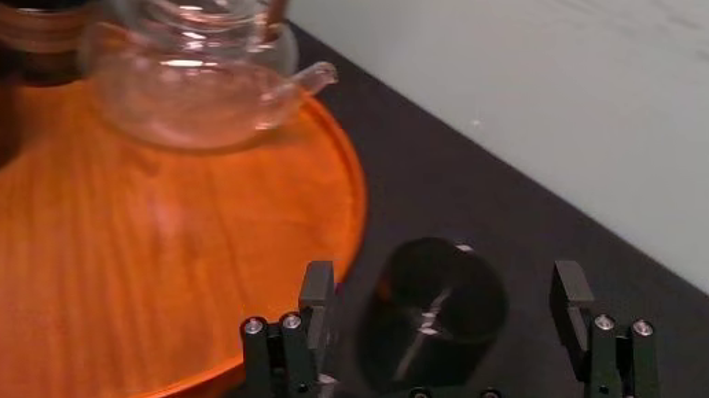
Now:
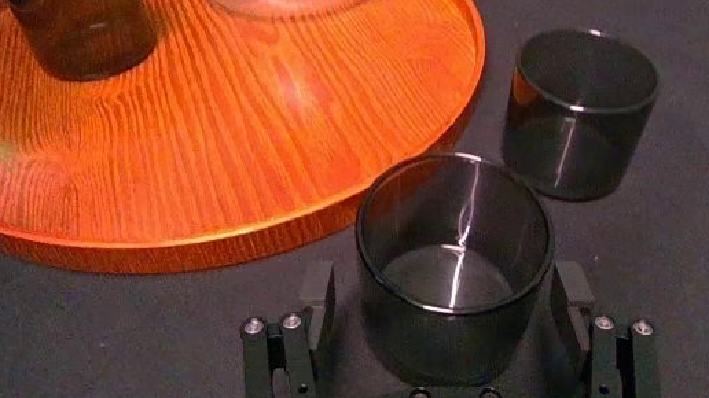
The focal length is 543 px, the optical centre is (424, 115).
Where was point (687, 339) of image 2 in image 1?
out of view
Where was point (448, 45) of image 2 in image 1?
[329, 211]
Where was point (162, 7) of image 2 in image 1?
[41, 107]
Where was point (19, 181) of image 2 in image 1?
out of view
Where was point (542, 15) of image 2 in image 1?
[422, 193]
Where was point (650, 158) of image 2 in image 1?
[492, 368]
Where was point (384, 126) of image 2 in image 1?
[246, 295]
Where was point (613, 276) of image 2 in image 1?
out of view
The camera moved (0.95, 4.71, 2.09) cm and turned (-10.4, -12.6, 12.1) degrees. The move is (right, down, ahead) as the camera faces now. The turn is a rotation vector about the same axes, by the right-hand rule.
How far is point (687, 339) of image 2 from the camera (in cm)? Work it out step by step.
Same point in image 1: out of view, so can't triangulate
Depth: about 21.2 cm
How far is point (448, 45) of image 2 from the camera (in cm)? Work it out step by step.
Same point in image 1: (329, 211)
Lens distortion: small
With the camera's turn undone = (329, 211) rotated by (10.4, 12.6, -12.1) degrees = (461, 116)
Parallax in y = 116 - 45 = 71 px
Pixels from centre = 116 - 115 = 1 px
Depth = (focal length * move down - pixels from centre * move ahead) / parallax = (543 * 4.71 - 1 * 2.09) / 71 = (2557.53 - 2.09) / 71 = 2555.44 / 71 = 36.0 cm
